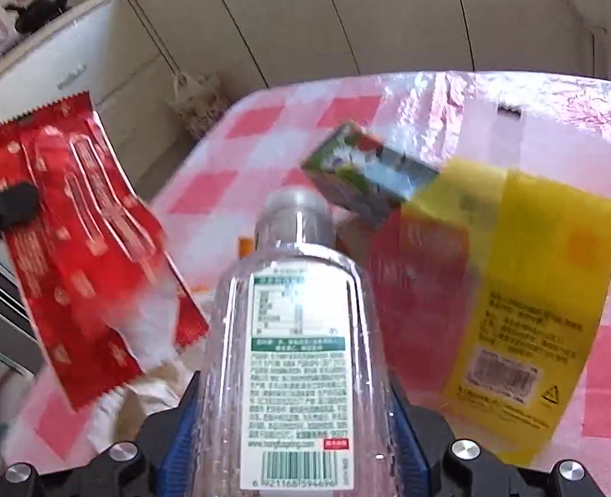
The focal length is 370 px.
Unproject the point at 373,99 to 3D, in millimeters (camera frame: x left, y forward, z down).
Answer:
(-68, 344, -149)

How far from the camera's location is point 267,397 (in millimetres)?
87

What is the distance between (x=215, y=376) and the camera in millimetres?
94

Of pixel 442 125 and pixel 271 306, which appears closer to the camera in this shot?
pixel 271 306

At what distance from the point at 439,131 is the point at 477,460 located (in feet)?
0.861

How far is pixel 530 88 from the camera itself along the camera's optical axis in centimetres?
27.7

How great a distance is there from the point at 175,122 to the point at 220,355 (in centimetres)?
151.4

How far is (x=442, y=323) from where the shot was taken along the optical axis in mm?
131

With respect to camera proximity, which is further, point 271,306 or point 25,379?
point 25,379

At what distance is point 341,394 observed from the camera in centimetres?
8.8

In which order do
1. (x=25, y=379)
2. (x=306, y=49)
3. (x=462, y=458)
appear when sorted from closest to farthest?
(x=462, y=458), (x=25, y=379), (x=306, y=49)

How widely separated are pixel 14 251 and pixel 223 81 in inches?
55.75

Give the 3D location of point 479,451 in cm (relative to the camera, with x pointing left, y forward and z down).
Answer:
(-4.1, 6.9, 4.5)

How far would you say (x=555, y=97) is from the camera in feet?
0.846

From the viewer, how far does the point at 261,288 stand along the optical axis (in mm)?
112

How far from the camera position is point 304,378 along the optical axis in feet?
0.298

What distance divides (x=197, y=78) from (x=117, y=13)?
44.2cm

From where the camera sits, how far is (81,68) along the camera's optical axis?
1.017 m

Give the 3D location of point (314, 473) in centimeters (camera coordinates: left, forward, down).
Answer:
(-0.2, 7.3, 5.0)

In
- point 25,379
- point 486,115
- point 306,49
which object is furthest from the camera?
point 306,49

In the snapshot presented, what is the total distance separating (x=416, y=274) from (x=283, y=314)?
63mm

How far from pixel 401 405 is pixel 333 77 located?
4.121ft

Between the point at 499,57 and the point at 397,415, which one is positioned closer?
the point at 397,415
